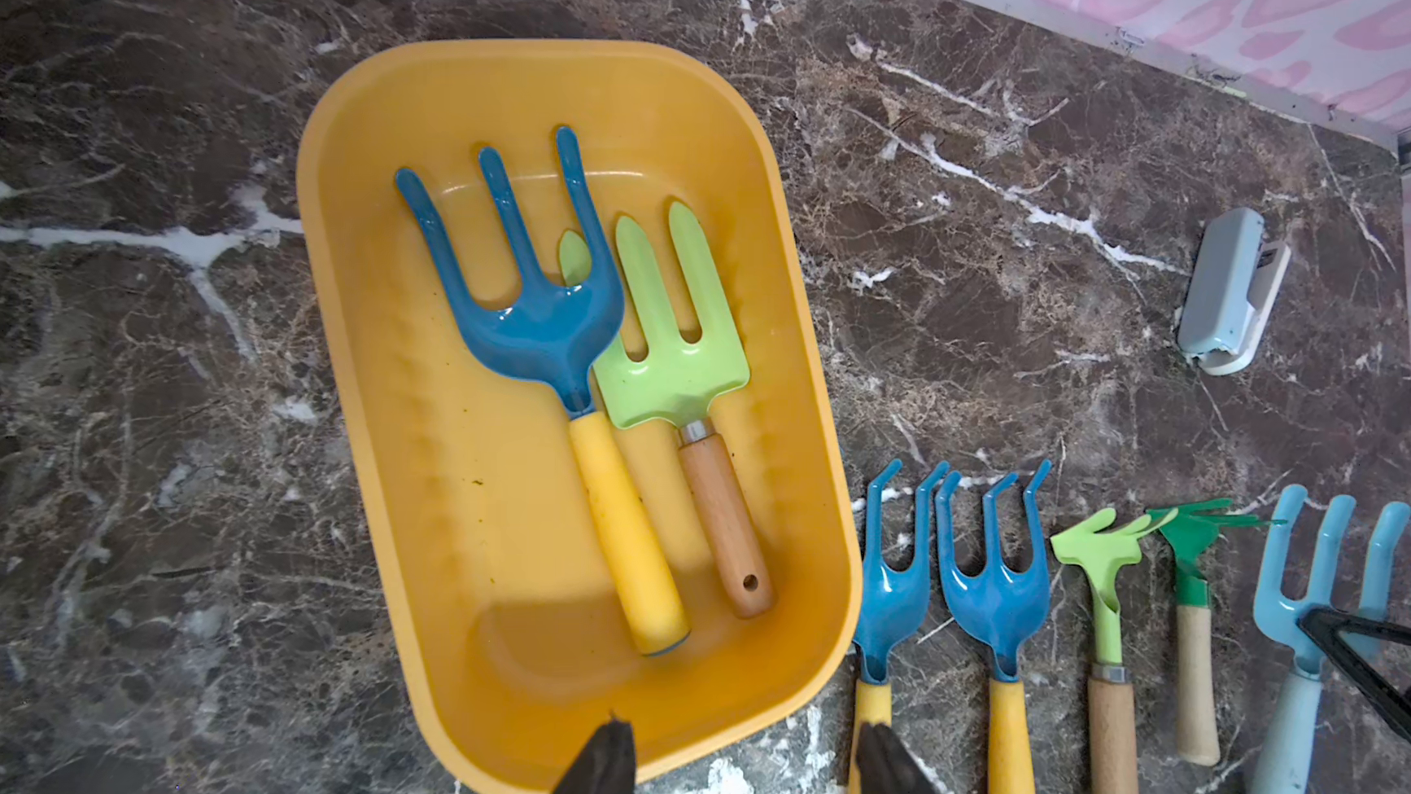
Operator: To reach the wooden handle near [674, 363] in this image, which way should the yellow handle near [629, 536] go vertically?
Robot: up
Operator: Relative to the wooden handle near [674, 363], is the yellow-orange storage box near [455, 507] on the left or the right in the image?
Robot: left
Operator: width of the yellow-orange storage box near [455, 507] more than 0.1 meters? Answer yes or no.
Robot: yes
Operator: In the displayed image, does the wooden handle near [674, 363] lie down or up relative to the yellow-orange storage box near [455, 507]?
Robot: up
